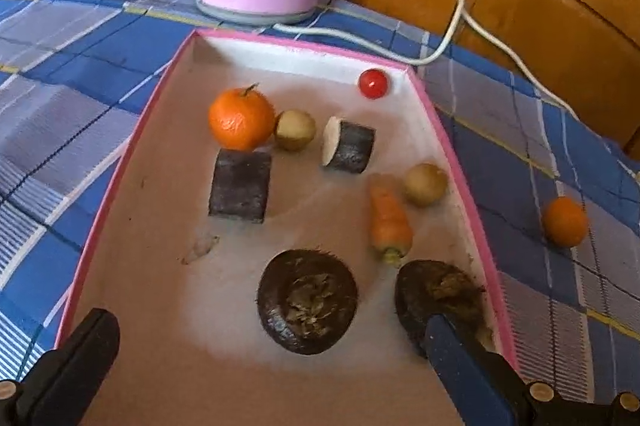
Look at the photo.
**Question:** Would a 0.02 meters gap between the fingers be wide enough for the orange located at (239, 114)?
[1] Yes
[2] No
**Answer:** [2]

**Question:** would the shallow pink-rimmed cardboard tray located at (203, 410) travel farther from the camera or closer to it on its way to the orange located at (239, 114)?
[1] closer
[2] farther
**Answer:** [2]

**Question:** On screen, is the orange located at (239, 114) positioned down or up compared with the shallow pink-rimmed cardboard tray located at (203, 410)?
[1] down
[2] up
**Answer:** [2]

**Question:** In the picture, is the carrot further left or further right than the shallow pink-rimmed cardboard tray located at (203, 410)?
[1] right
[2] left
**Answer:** [1]

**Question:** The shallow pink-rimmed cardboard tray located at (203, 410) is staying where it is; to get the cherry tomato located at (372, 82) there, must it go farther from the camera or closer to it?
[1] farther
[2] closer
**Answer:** [2]

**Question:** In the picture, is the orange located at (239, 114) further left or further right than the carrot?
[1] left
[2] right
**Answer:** [1]

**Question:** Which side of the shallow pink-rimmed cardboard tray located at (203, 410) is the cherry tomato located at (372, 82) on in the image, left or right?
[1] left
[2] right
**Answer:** [2]

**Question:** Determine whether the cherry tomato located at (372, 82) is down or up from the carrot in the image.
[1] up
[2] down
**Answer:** [1]

